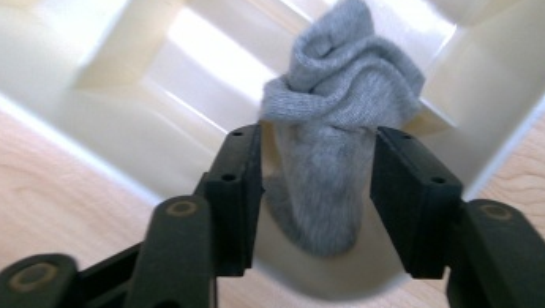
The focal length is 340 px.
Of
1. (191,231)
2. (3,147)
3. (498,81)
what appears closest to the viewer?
(191,231)

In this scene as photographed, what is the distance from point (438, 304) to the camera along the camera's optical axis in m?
0.18

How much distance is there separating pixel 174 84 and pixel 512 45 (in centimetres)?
13.9

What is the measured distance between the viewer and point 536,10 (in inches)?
4.37

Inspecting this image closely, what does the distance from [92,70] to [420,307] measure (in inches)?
7.51

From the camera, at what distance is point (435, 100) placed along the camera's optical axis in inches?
5.58

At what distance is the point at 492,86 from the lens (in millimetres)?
108

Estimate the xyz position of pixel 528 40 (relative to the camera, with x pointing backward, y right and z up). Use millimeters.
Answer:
(-105, 83, 37)

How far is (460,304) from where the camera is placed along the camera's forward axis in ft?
0.21

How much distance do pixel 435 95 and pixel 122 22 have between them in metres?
0.13

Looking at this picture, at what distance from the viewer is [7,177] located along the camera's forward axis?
18.1 cm

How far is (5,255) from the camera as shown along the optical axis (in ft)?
0.62

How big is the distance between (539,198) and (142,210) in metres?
0.20

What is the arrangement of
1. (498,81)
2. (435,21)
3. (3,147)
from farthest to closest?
1. (3,147)
2. (435,21)
3. (498,81)

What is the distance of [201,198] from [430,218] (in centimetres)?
4.7

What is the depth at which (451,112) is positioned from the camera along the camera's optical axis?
0.403 feet

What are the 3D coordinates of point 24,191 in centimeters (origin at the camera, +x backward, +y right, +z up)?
(-18.2, -12.6, -1.9)

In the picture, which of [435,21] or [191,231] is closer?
[191,231]

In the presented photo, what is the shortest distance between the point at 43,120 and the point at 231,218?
59 millimetres

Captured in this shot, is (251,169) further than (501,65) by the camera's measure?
No

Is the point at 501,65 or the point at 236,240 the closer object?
the point at 236,240

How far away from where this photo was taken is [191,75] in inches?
6.39

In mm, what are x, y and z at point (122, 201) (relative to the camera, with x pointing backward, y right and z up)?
(-179, -76, -24)
